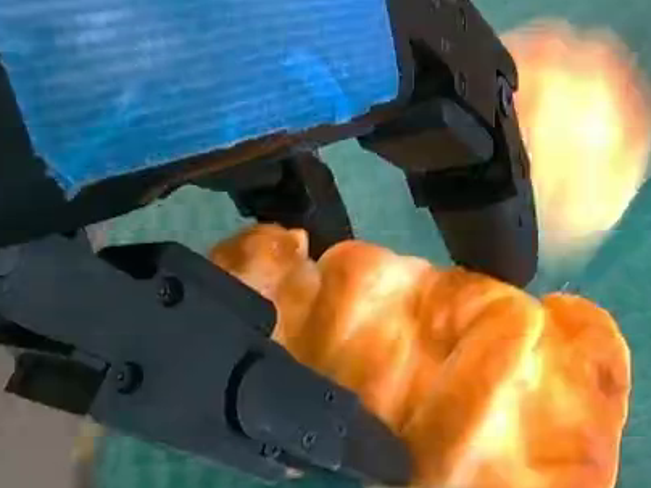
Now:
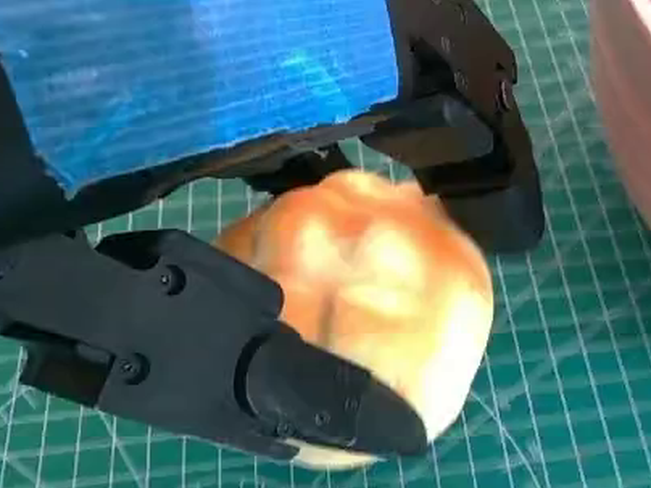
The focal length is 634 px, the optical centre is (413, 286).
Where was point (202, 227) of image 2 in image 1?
hidden
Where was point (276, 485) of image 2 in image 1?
hidden
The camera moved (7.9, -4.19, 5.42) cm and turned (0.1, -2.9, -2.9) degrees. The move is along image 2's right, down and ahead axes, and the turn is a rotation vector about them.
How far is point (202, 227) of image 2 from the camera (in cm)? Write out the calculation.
Match in image 1: hidden, so can't triangulate
Estimated depth ≈ 21.6 cm
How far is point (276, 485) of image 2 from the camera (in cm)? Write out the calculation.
Match in image 1: hidden, so can't triangulate
Estimated depth ≈ 17.6 cm
